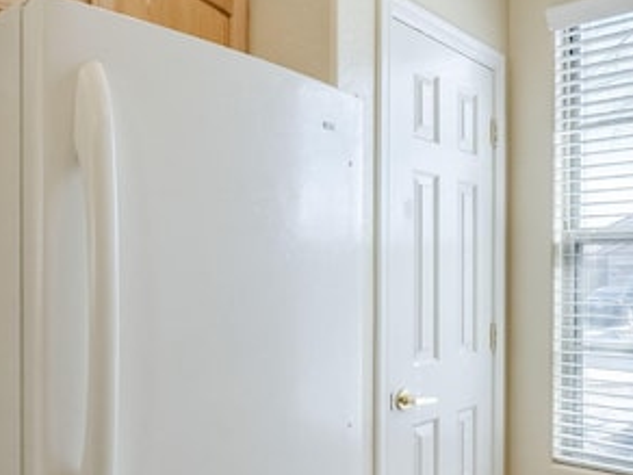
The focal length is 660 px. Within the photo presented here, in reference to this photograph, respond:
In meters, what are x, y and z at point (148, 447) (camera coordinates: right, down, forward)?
(-0.25, 0.32, 1.02)

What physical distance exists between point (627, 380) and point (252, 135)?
165cm

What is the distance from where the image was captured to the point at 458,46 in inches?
87.8

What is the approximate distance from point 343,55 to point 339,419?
0.97 meters

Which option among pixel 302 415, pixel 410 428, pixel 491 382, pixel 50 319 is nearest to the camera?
pixel 50 319

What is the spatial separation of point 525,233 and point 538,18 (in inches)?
31.3

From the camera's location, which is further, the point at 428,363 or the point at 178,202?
the point at 428,363

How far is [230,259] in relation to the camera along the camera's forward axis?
1147 mm

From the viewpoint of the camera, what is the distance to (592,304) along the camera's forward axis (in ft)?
7.36

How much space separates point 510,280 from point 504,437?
598 millimetres

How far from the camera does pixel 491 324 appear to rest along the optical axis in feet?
7.72

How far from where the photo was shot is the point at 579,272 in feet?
7.51

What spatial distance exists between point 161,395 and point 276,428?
0.27 m

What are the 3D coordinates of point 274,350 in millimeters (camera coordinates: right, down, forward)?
(-74, 211, 1217)

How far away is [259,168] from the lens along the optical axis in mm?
1208

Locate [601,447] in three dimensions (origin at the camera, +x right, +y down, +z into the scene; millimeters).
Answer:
(1010, 745, 2181)

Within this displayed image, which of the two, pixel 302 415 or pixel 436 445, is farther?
pixel 436 445

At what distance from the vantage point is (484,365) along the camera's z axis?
2323mm

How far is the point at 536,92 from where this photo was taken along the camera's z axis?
7.92ft

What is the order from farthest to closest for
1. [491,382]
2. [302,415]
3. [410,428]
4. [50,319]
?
[491,382]
[410,428]
[302,415]
[50,319]

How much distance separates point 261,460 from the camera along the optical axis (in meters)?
1.18

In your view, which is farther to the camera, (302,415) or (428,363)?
(428,363)

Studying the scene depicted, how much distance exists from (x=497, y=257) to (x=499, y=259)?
14 mm
